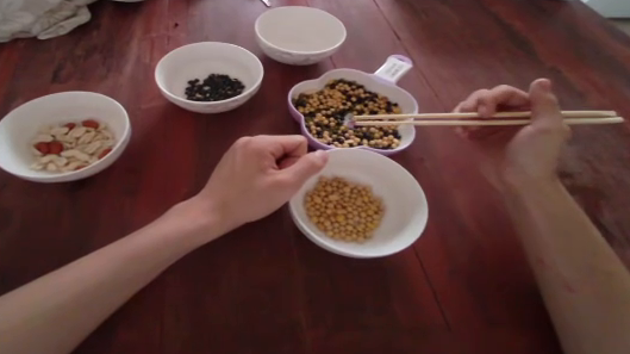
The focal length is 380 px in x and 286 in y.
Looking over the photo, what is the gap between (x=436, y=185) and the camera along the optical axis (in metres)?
0.444

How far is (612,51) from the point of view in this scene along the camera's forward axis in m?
0.615

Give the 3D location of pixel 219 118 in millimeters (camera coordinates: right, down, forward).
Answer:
(-111, -86, 426)

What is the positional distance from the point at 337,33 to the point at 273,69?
4.05 inches

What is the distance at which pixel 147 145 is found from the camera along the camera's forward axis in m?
0.391

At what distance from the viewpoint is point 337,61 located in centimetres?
49.5

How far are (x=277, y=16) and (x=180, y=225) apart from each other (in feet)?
1.130

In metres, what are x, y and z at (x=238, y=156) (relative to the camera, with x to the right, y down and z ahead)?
(-0.068, -0.023, 0.335)

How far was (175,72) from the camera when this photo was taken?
397 mm

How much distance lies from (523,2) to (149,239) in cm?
77.0

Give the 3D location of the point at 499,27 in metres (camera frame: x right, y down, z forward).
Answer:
(0.299, -0.315, 0.593)

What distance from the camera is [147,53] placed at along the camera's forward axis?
44.2 centimetres

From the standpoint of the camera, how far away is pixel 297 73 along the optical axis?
472 mm

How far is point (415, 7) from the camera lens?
22.91 inches

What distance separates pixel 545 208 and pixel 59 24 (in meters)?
0.605

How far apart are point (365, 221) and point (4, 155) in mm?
339

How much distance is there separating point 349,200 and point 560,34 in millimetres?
542

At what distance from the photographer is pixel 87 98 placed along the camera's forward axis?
35.4cm
